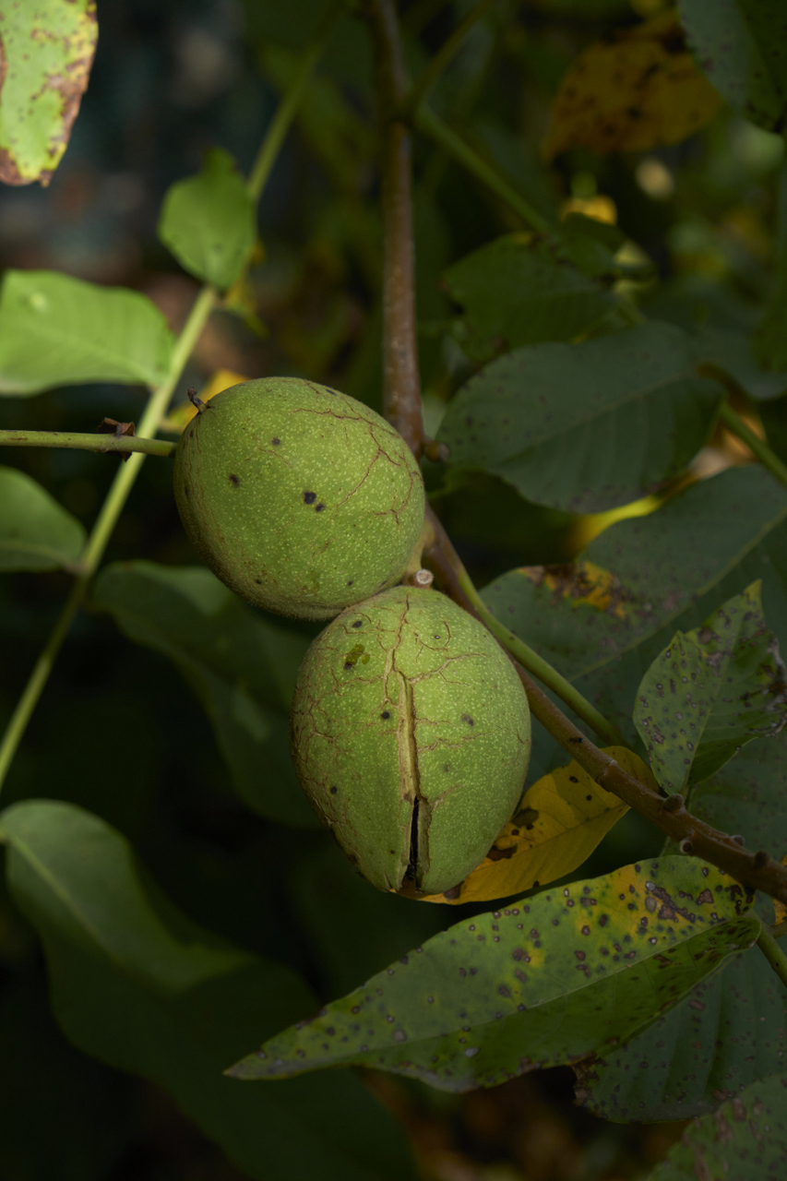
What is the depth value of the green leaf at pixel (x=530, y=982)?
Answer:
186 millimeters
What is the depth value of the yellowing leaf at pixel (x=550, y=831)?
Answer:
207 millimeters
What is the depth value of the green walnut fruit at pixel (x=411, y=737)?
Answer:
193 millimeters
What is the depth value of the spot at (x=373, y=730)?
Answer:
192 millimeters
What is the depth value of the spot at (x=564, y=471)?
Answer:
264 millimeters
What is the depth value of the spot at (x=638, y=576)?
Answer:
251 millimeters
